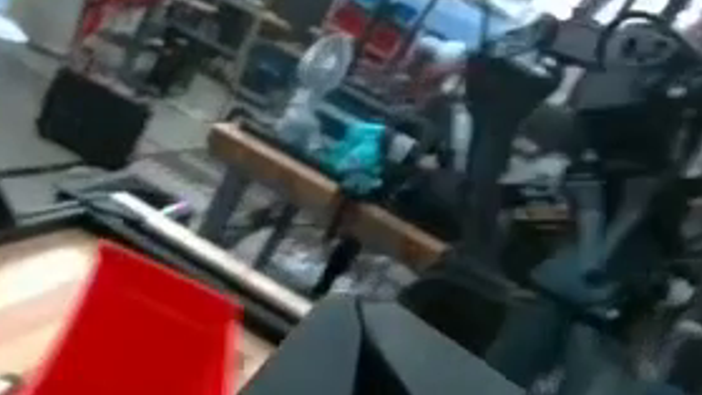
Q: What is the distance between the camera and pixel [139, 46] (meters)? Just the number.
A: 4.585
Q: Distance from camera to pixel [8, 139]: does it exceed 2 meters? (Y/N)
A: Y
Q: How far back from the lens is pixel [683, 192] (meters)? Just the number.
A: 0.525
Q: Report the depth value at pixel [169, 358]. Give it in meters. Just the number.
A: 0.538
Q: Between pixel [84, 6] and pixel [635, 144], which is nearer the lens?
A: pixel [635, 144]
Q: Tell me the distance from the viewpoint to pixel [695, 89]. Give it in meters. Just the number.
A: 0.568
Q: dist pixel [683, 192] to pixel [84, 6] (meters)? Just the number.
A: 4.363
